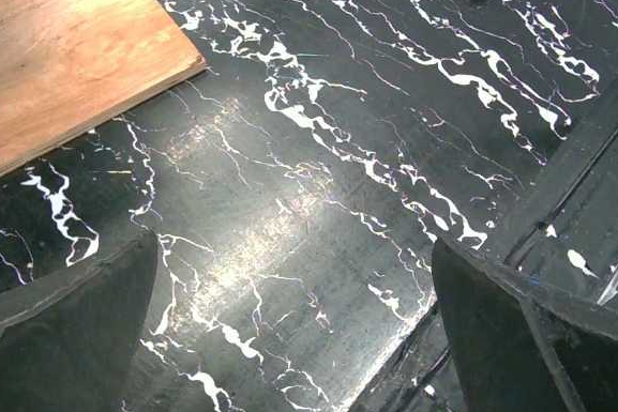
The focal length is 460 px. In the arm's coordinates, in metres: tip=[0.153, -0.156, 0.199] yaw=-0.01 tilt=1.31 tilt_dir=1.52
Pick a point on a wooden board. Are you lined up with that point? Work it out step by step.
Wooden board: pixel (45, 44)
Where the gripper would land if it went straight down: (254, 325)
Error right in the picture ≈ -0.182 m
Error up in the picture ≈ 0.217 m
Picture right, in the arm's axes = (cos(yaw), sin(yaw)) = (cos(-0.01), sin(-0.01)) = (1.000, -0.010)
Picture up, in the arm's axes = (-sin(yaw), cos(yaw)) = (0.010, 1.000)
Move = error right * picture right + error up * picture up = -0.182 * (1.000, -0.010) + 0.217 * (0.010, 1.000) = (-0.180, 0.219) m
Target = tip + move = (0.153, -0.156) + (-0.180, 0.219) = (-0.027, 0.063) m
Length of the move = sqrt((-0.180)^2 + 0.219^2) = 0.283 m
Lined up (within 0.02 m)? 0.283 >= 0.02, so no
